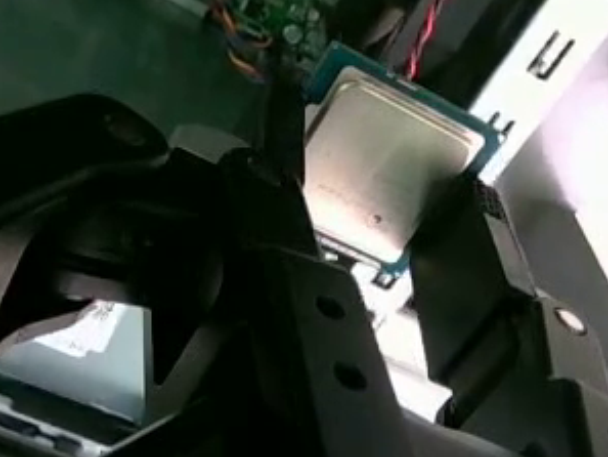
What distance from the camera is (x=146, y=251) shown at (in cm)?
10.8

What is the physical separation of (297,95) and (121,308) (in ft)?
0.370

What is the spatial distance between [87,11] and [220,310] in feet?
0.731

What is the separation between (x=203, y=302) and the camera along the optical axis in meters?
0.110

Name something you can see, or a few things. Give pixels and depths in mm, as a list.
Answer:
- cpu (385,158): 152 mm

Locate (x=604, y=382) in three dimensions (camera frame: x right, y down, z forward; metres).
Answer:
(0.042, 0.021, 0.112)

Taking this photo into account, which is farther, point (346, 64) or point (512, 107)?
point (512, 107)

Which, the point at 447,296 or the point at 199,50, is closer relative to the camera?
the point at 447,296

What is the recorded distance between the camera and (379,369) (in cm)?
8.4

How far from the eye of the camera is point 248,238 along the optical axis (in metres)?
0.099

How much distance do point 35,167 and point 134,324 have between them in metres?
0.147

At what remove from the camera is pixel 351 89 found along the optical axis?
0.459ft

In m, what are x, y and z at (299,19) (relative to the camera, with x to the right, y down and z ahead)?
(-0.002, -0.086, 0.332)

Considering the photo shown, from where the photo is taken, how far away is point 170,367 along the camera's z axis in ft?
0.350

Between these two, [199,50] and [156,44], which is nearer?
[156,44]

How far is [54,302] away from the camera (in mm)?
106

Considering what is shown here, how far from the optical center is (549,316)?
0.394 ft

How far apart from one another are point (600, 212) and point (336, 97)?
0.945 feet
